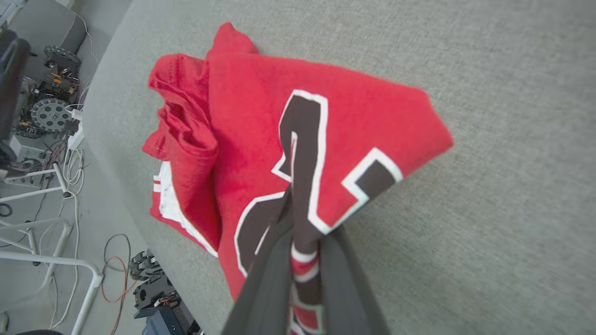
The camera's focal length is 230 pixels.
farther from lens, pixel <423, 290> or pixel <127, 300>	Pixel <127, 300>
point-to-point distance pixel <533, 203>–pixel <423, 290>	7 centimetres
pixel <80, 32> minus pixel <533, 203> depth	180 centimetres
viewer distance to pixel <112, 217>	115 centimetres
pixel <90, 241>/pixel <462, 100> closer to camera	Pixel <462, 100>
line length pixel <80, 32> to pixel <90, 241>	188 centimetres
